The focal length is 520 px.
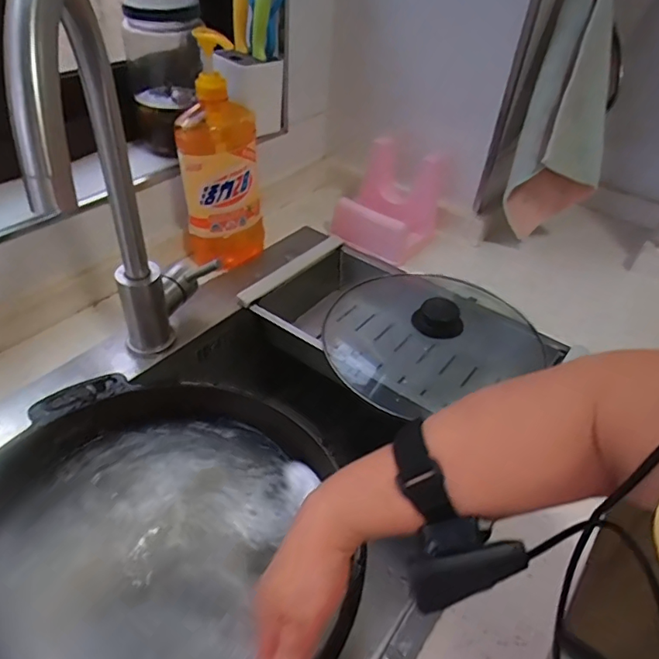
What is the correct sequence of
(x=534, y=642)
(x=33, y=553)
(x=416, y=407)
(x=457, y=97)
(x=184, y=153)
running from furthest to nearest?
(x=457, y=97) > (x=184, y=153) > (x=416, y=407) > (x=33, y=553) > (x=534, y=642)

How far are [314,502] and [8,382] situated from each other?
389 millimetres

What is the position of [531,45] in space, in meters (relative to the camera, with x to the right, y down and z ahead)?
(0.242, -0.341, 0.622)

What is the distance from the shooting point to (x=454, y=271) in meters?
0.722

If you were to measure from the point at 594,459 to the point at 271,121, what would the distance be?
64.5 centimetres

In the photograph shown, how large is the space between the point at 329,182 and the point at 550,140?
0.375 metres

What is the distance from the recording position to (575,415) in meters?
0.304

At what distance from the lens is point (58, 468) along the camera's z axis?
0.489 m

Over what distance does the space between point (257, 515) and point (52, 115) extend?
0.369 m

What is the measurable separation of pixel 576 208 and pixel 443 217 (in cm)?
24.4

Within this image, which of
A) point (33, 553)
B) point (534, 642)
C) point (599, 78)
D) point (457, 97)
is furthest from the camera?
point (457, 97)

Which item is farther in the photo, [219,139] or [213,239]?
[213,239]

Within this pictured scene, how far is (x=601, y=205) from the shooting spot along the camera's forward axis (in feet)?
2.858

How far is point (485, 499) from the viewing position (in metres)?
0.312

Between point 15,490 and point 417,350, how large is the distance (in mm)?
470

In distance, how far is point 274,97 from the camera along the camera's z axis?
29.00 inches

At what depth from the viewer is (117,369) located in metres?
0.573

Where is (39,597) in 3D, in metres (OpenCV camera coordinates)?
(-0.234, 0.217, 0.420)

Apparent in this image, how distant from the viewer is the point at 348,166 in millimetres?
882

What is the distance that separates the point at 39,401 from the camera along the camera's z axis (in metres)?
0.502

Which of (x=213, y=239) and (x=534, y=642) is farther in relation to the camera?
(x=213, y=239)

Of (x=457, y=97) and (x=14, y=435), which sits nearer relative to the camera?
(x=14, y=435)

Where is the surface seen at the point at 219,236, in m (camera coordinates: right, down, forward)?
(-0.144, -0.122, 0.681)
